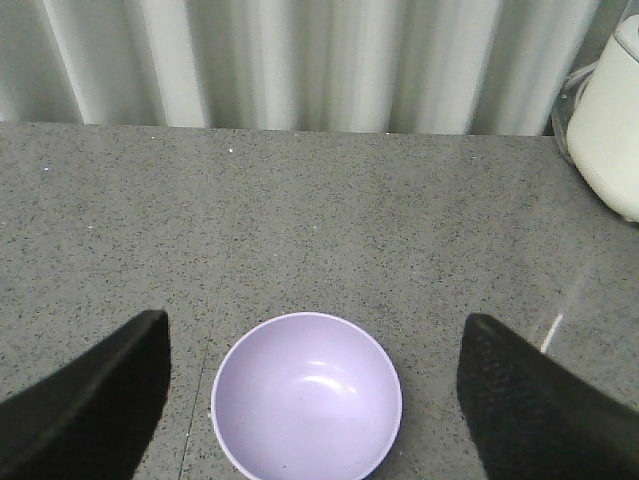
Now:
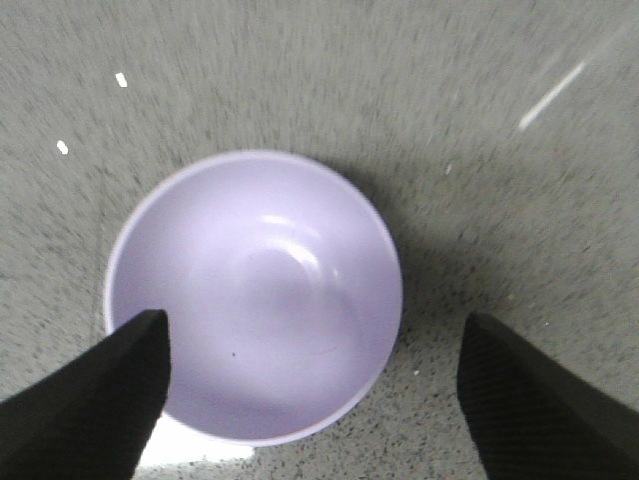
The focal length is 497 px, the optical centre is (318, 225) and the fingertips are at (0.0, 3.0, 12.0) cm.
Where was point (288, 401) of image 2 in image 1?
out of view
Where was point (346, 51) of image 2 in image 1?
[368, 273]
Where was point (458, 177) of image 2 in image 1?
[446, 353]
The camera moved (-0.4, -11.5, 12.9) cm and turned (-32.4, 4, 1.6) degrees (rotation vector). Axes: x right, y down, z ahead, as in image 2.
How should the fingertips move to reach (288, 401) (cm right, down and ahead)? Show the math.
Same point in image 1: out of view, so can't triangulate
Depth by eye ~ 23.6 cm
Right of the camera = (x - centre x) * depth / focal length = (288 - 318) * 23.6 / 497 = -1.4 cm
Down from the camera = (y - centre y) * depth / focal length = (401 - 225) * 23.6 / 497 = 8.4 cm
Offset = (right, down, depth) - fingertips = (-1.4, 8.4, 23.6) - (0.0, 3.0, 12.0) = (-1.4, 5.4, 11.6) cm
If I closed now, would that point be between the fingertips? no
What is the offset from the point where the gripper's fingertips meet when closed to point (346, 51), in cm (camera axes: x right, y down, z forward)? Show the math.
Same point in image 1: (368, 273)
Lens distortion: small
Without the rotation = (368, 273) rotated by (32.4, -4, -1.6) degrees = (333, -28)
Shift in y = -28 - 51 = -79 px
Pixels from centre = -28 - 225 = -253 px
Depth = (focal length * move down - pixels from centre * move ahead) / shift = (497 * (-11.5) - (-253) * 12.9) / (-79) = (-5715.5 - (-3263.7)) / (-79) = -2451.8 / (-79) = 31.0 cm
Right of the camera = (x - centre x) * depth / focal length = (346 - 318) * 31.0 / 497 = 1.7 cm
Down from the camera = (y - centre y) * depth / focal length = (51 - 225) * 31.0 / 497 = -10.9 cm
Offset = (right, down, depth) - fingertips = (1.7, -10.9, 31.0) - (0.0, 3.0, 12.0) = (1.7, -13.9, 19.0) cm
If I closed now, would that point be between the fingertips? no
